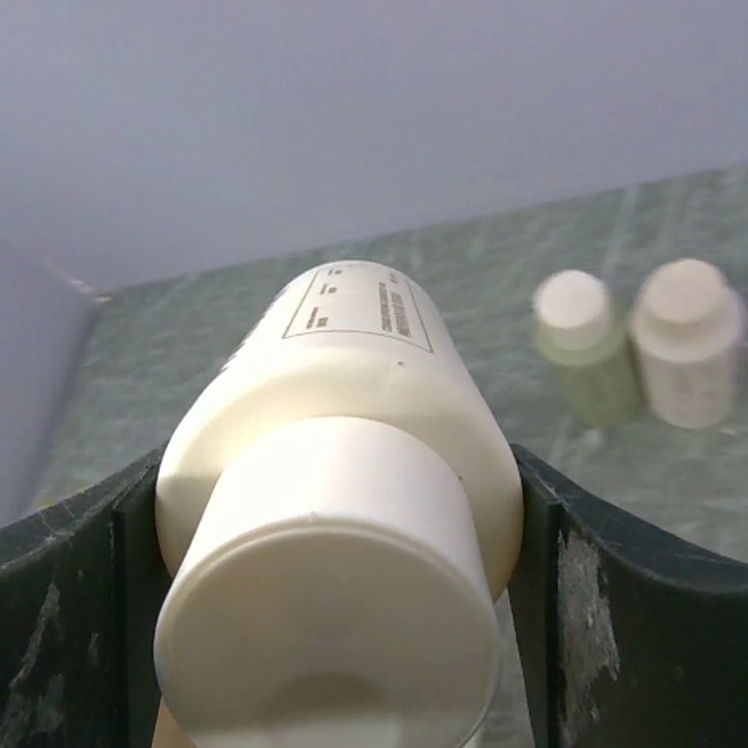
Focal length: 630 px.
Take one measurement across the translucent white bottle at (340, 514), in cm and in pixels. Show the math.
Real span: about 6.6 cm
Edges: (157, 513), (519, 516)
Span in pixels = sqrt((519 - 157)^2 + (516 - 513)^2) = 362 px
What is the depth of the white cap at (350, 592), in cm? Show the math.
Real span: about 4.1 cm
Edges: (170, 592), (488, 592)
Span in pixels = 488 - 170 = 318 px
Depth = focal length * real span / span in pixels = 630 * 4.1 / 318 = 8.1 cm
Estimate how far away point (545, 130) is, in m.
0.594
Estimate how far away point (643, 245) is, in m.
0.602
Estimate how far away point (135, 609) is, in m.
0.112
